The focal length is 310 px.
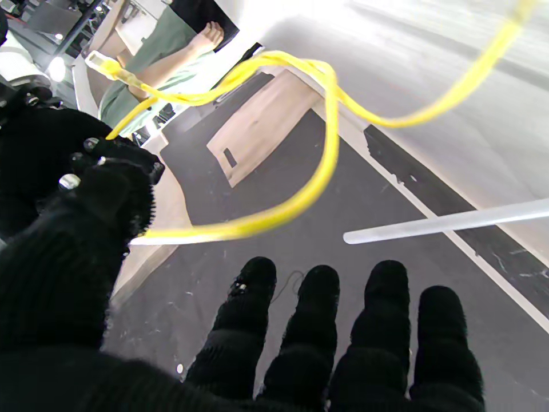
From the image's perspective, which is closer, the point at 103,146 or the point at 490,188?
the point at 103,146

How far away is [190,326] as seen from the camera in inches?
29.10

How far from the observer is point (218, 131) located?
1022 mm

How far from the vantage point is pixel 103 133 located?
9.79 inches

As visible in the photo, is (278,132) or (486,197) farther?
(278,132)

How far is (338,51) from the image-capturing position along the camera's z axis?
411 millimetres

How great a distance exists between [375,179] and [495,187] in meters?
0.253

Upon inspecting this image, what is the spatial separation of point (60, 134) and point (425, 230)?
0.899ft

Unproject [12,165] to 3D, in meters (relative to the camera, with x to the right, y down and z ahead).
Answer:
(-0.180, -0.028, 0.212)

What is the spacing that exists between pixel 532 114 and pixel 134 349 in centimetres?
93.1

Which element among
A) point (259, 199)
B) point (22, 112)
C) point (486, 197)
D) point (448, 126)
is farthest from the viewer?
point (259, 199)

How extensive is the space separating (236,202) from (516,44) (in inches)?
27.27

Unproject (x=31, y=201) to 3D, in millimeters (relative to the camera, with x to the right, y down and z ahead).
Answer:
(-168, -3, 214)

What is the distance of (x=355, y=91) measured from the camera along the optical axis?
49.0 centimetres

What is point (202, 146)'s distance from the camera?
1043mm

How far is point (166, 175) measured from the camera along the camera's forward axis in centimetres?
109.1

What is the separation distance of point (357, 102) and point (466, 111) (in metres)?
0.269

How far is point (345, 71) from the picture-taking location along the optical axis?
45.3cm

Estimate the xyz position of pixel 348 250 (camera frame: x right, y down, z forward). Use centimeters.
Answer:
(14.0, 8.4, 59.0)

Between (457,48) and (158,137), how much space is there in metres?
1.212

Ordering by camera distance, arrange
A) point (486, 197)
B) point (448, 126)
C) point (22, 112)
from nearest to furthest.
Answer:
point (22, 112)
point (448, 126)
point (486, 197)

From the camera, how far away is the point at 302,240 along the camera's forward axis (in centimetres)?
66.0

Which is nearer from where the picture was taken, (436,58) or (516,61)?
(516,61)
